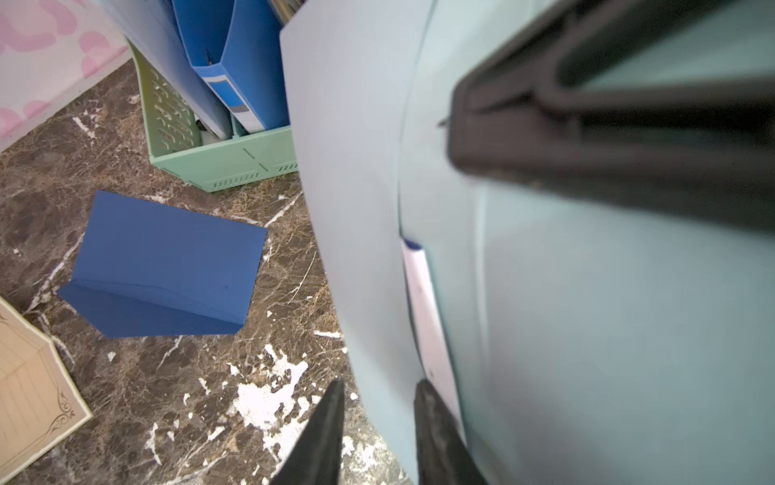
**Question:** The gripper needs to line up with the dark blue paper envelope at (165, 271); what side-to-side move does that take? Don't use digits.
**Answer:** left ten inches

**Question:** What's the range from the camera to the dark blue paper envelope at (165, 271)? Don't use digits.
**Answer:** thirteen inches

